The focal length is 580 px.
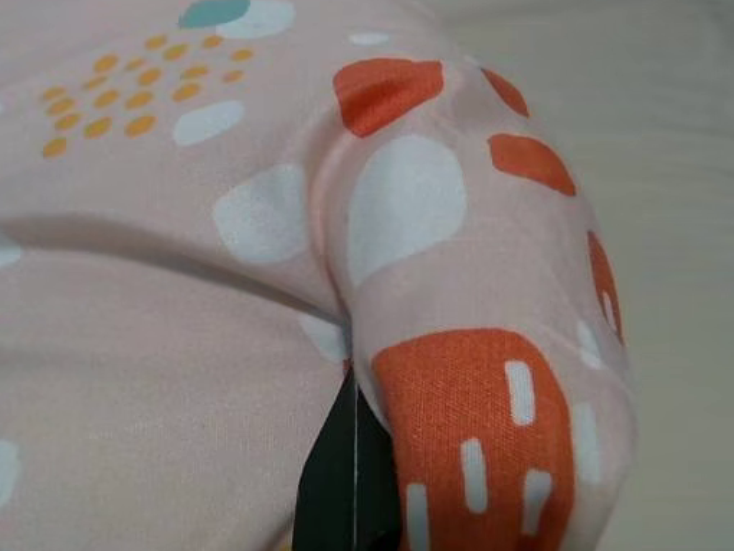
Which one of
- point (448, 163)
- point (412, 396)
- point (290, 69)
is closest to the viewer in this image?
point (412, 396)

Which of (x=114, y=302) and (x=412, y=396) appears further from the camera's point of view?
(x=114, y=302)

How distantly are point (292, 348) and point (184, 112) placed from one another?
6.2 centimetres

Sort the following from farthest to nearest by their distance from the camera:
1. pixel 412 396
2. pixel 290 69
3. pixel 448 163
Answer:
1. pixel 290 69
2. pixel 448 163
3. pixel 412 396

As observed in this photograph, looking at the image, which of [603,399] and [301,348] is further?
[301,348]

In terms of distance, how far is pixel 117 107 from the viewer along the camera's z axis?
5.41 inches

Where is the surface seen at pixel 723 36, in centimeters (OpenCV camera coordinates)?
(51.6, -34.7, 84.4)

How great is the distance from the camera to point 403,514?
0.063m

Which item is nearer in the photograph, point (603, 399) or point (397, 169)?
point (603, 399)

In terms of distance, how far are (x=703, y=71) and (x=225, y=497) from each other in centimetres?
91.3

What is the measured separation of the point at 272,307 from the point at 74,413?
3.8cm

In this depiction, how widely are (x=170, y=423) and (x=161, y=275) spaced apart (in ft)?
0.100

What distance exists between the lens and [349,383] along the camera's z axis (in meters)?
0.080

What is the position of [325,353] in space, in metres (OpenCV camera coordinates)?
(-0.007, 0.014, 0.104)

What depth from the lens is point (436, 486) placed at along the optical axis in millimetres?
62

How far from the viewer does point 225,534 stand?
8.6 cm

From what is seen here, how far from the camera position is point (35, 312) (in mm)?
111

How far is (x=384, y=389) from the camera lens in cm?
7.0

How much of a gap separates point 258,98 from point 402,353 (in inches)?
3.15

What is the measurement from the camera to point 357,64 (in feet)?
0.420

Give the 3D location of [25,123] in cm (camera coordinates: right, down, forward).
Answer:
(-8.3, -3.7, 14.0)

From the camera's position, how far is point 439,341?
0.069m

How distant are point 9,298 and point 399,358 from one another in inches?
3.39
